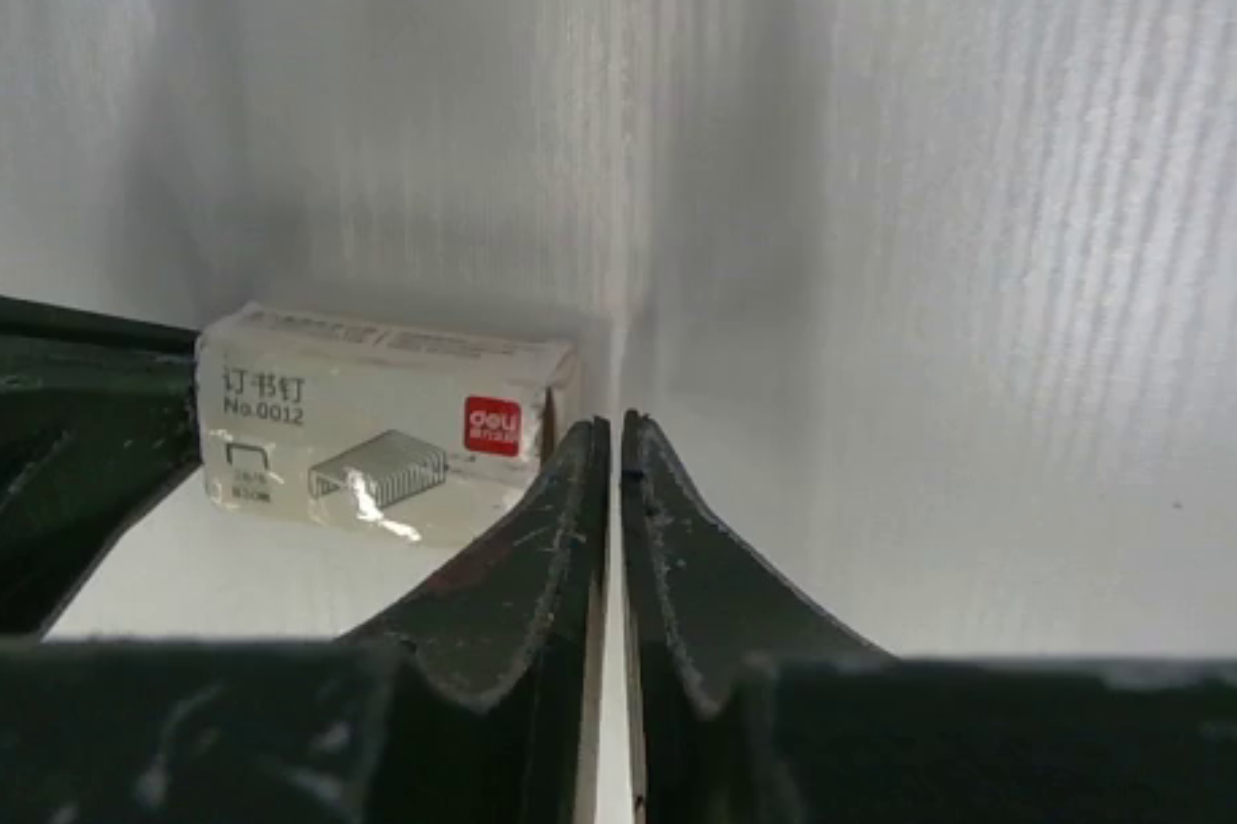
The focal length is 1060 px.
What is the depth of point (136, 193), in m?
0.169
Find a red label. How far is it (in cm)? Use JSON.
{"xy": [490, 417], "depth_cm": 15.3}
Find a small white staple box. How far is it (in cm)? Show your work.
Location: (338, 422)
Endpoints: (369, 526), (393, 327)
Size in pixels = √((393 − 369)² + (526 − 327)²) = 200 px
Physical size ≈ 3.0 cm
Distance = focal length × physical size / size in pixels = 1060 × 3.0 / 200 = 15.9 cm
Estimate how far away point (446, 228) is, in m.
0.161
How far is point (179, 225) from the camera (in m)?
0.169
